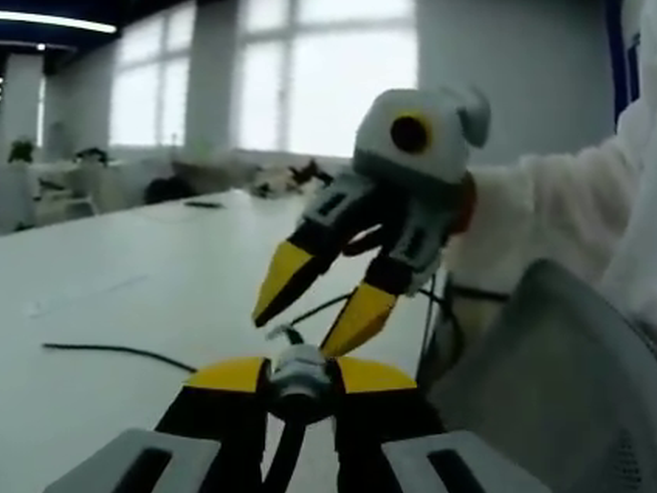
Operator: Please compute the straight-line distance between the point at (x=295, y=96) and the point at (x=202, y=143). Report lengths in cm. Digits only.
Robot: 110
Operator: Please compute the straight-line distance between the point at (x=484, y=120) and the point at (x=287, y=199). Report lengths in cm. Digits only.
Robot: 153
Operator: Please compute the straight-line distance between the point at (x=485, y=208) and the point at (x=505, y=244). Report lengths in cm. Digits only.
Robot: 4
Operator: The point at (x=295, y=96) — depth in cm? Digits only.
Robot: 258
